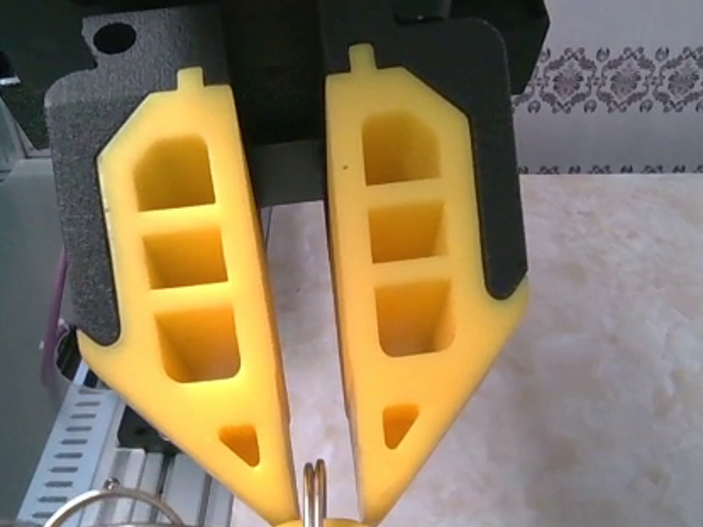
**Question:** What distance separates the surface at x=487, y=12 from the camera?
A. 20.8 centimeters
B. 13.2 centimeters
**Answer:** B

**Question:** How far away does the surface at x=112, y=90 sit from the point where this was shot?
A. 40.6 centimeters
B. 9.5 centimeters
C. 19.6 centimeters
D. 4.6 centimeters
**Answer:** B

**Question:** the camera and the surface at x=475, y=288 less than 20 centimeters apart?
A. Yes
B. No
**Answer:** A

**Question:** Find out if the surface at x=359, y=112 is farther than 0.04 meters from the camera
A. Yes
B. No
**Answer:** A

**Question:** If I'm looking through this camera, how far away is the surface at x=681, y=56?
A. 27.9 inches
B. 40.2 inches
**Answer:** A

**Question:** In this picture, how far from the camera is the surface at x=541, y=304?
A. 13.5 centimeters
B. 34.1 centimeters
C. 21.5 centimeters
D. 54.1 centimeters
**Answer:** D

